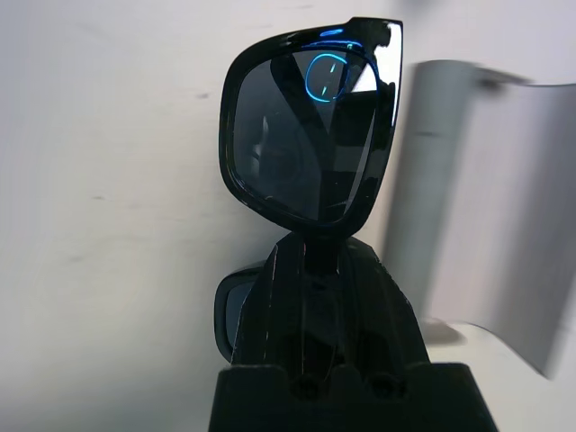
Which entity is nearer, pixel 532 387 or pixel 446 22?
pixel 446 22

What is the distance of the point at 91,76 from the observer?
0.482 ft

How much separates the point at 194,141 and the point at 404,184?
107 mm

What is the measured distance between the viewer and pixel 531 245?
7.70 inches

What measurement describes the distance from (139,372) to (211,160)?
123 millimetres

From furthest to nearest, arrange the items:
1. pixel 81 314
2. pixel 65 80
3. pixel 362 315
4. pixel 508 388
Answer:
pixel 508 388
pixel 81 314
pixel 65 80
pixel 362 315

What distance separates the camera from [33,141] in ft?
0.489

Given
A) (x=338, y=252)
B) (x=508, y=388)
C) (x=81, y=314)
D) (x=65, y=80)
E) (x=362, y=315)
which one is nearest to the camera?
(x=362, y=315)

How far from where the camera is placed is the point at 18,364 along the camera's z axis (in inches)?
6.89

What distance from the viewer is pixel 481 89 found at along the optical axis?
0.185m

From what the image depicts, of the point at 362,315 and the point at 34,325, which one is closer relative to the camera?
the point at 362,315

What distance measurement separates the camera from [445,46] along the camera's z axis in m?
0.178

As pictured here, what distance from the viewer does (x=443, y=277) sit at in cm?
21.6

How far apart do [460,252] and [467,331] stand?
6.3 centimetres

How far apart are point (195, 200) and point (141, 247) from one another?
0.035 m

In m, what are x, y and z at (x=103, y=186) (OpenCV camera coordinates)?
(-0.082, -0.013, 0.160)

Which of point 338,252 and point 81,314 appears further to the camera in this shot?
point 81,314

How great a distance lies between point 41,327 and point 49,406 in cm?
4.8

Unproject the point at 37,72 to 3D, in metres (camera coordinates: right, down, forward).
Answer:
(-0.100, -0.058, 0.142)

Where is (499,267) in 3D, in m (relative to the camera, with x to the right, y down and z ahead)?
(0.137, 0.034, 0.224)

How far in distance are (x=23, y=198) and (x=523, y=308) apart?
26.0 centimetres

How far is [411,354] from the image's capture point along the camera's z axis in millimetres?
73

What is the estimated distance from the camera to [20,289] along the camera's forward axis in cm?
16.5
